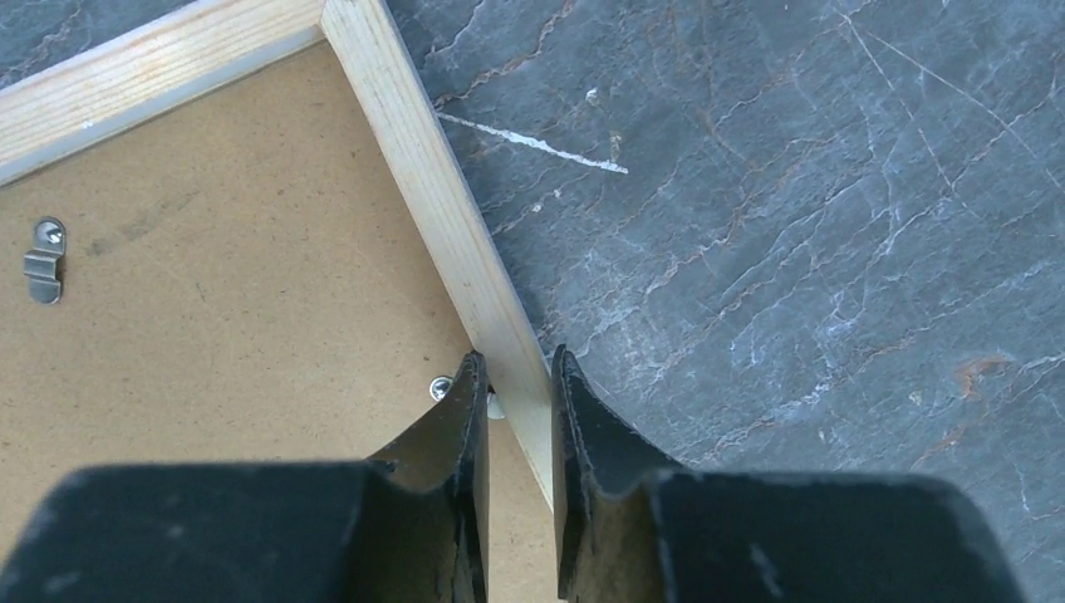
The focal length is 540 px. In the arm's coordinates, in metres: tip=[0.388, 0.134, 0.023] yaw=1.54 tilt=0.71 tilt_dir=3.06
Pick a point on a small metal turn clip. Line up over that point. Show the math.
Small metal turn clip: at (44, 261)
Spot straight below the gripper: (523, 360)
Offset right in the image ~ -0.131 m
Offset up in the image ~ 0.028 m
Image right, in the arm's axes = (cos(yaw), sin(yaw)) = (cos(1.54), sin(1.54)) = (0.031, 1.000)
Image up, in the arm's axes = (-sin(yaw), cos(yaw)) = (-1.000, 0.031)
Move = offset right * image right + offset up * image up = -0.131 * (0.031, 1.000) + 0.028 * (-1.000, 0.031) = (-0.032, -0.130) m
New position = tip + move = (0.388, 0.134) + (-0.032, -0.130) = (0.356, 0.004) m
Length of the move = sqrt((-0.032)**2 + (-0.130)**2) = 0.134 m
Lined up to begin with (within 0.02 m)? 0.134 >= 0.02, so no
